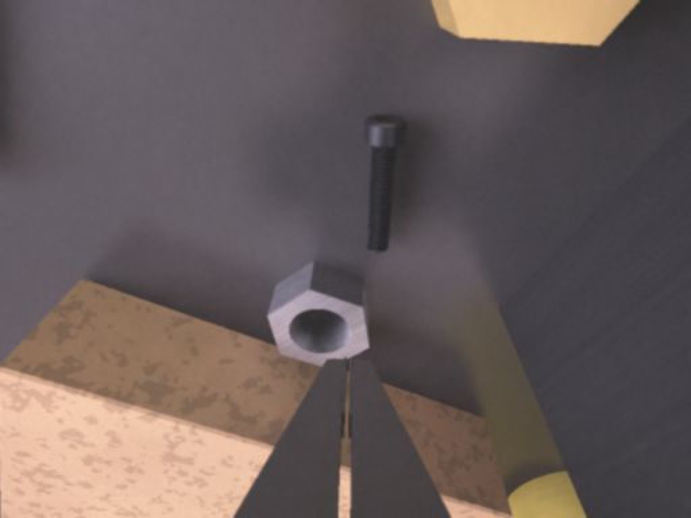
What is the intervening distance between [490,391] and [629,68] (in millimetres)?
105

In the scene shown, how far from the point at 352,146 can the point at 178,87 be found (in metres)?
0.041

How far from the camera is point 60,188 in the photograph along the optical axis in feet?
0.344

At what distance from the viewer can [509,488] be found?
180mm

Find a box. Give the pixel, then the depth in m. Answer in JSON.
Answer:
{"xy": [184, 418], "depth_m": 0.102}

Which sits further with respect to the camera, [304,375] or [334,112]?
[304,375]

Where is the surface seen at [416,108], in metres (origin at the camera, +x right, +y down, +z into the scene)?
(0.016, -0.034, 0.091)

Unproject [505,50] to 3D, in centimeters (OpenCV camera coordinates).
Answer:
(3.3, -4.3, 8.4)

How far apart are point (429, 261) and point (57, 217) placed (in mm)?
102

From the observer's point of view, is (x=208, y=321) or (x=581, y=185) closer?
(x=581, y=185)

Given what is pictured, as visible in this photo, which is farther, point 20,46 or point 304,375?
point 304,375

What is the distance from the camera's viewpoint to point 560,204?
0.103 metres

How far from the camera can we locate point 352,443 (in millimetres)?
82

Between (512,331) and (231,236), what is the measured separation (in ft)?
0.268

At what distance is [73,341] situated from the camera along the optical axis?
104mm

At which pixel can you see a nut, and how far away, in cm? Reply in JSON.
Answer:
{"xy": [317, 333], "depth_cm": 12.3}

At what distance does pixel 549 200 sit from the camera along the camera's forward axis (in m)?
0.102

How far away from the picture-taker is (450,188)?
3.99 inches

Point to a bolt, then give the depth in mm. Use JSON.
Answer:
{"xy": [382, 174], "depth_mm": 92}

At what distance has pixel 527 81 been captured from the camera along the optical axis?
8.7 centimetres
